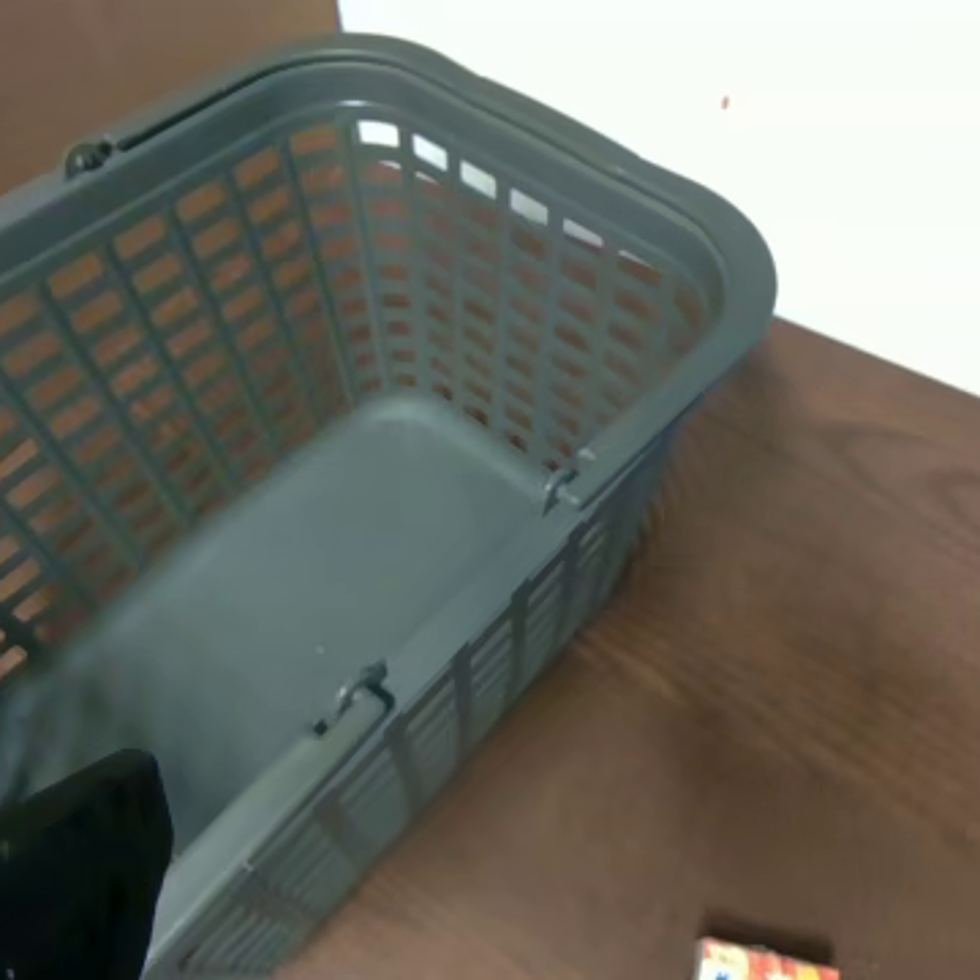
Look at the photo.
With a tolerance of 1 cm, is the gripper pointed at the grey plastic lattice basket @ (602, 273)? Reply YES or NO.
NO

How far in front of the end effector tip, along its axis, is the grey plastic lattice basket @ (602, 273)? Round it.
The grey plastic lattice basket @ (602, 273) is 38 cm ahead.

